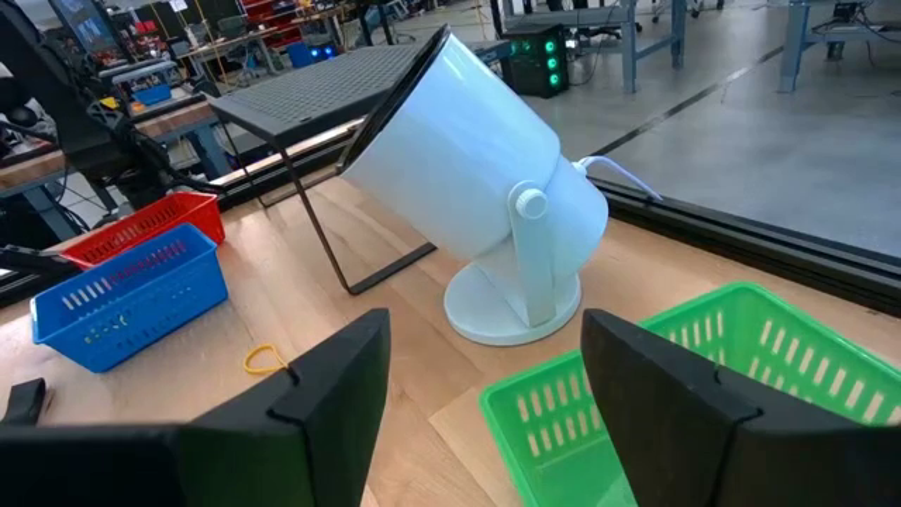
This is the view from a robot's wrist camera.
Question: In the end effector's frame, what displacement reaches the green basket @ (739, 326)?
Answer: right 0.139 metres, then down 0.063 metres, then forward 0.111 metres

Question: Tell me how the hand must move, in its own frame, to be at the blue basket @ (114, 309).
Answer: left 0.294 metres, then down 0.124 metres, then forward 0.245 metres

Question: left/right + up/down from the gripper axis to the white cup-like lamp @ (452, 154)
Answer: left 0.009 metres, then up 0.020 metres

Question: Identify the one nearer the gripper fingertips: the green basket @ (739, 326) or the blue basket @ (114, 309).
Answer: the green basket

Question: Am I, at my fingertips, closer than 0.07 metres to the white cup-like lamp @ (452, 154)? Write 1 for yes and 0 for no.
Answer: 0

